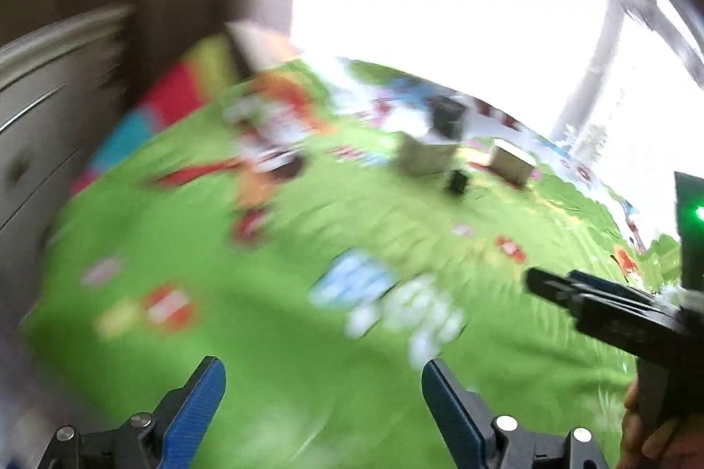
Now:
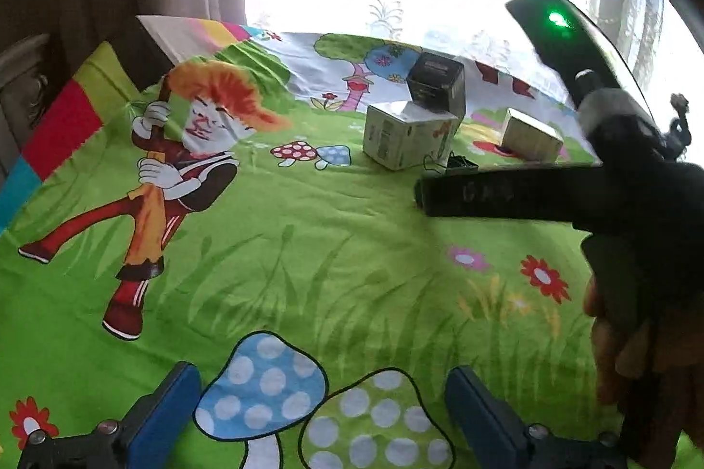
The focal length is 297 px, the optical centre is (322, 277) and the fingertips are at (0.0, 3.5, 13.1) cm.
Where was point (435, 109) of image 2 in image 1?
[444, 136]
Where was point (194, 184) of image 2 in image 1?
[275, 164]
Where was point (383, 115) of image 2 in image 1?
[410, 138]
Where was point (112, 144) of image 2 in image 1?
[209, 121]
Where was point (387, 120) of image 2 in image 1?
[413, 141]
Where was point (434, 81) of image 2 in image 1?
[446, 118]
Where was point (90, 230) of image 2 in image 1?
[201, 180]
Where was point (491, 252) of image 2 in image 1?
[476, 229]
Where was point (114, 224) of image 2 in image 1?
[220, 180]
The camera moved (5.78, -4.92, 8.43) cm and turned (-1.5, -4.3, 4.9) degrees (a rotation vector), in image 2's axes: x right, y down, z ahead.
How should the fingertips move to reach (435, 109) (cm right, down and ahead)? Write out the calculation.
Same point in image 1: (444, 136)
Lens distortion: too large to triangulate
Depth ~ 20.1 cm
Right of the camera ~ 9.2 cm
Down from the camera ~ -13.8 cm
From the fingertips = (right, down, depth) - fingertips = (9.2, -13.8, 20.1) - (0.0, 3.5, 13.1) = (9.2, -17.3, 7.0) cm
Between the fingers? no
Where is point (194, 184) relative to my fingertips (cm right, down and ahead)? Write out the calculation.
Same point in image 1: (275, 164)
Lens distortion: too large to triangulate
Depth ~ 19.6 cm
Right of the camera ~ -9.4 cm
Down from the camera ~ -6.9 cm
From the fingertips = (right, down, depth) - fingertips = (-9.4, -6.9, 19.6) - (0.0, 3.5, 13.1) = (-9.4, -10.4, 6.5) cm
Between the fingers? no
